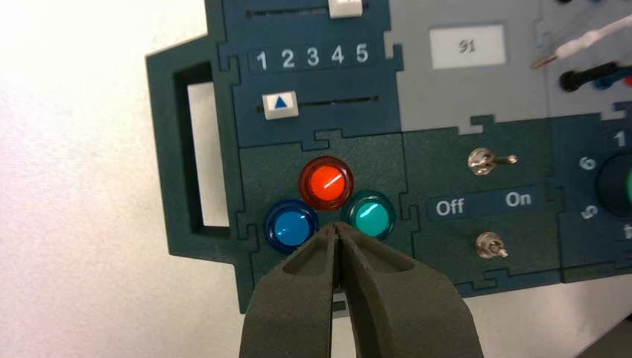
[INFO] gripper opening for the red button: 3.3 cm
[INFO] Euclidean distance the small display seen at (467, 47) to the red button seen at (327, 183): 12.7 cm
